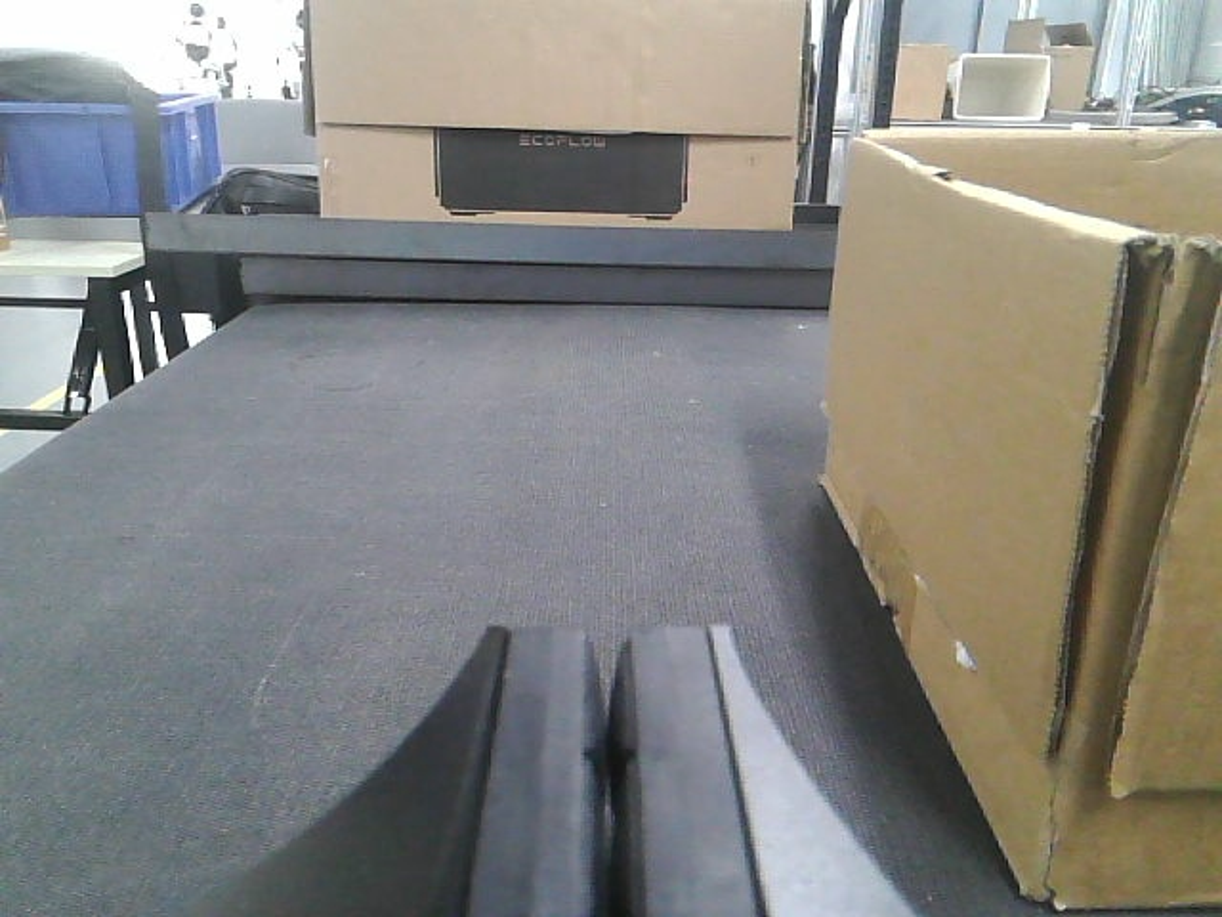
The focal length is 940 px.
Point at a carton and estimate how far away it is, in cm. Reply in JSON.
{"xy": [596, 113], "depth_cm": 90.4}
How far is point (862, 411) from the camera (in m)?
0.46
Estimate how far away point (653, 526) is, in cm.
50.1
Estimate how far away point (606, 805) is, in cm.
8.0
